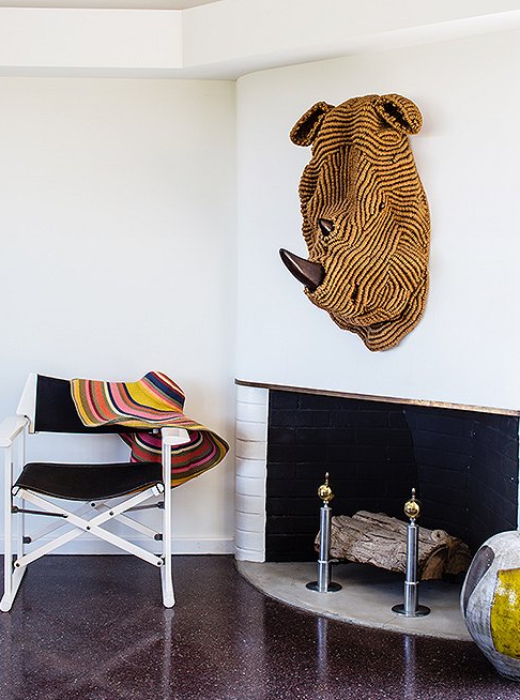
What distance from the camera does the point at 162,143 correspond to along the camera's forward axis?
409 cm

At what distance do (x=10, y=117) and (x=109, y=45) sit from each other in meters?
0.56

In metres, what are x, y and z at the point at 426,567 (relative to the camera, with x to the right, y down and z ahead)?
(0.59, 0.78, 3.60)

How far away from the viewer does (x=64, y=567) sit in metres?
3.98

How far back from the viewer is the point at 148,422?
3.65 meters

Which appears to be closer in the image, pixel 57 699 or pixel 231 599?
pixel 57 699

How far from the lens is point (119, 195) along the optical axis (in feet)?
13.4

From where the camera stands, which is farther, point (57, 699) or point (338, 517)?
point (338, 517)

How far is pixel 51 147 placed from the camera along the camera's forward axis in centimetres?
407

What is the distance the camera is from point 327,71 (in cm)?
362

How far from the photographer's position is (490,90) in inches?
127

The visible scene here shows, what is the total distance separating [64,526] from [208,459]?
2.50ft

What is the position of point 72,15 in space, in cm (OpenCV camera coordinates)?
(-70, -124, 375)

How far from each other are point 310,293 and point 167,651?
48.0 inches

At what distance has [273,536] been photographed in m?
4.02

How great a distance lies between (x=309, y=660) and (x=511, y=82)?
190 centimetres

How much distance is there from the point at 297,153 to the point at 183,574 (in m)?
1.67

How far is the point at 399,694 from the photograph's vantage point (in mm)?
2813

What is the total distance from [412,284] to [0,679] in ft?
5.77

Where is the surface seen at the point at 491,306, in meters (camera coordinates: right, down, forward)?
(0.75, -0.14, 3.26)

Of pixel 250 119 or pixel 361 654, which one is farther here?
pixel 250 119
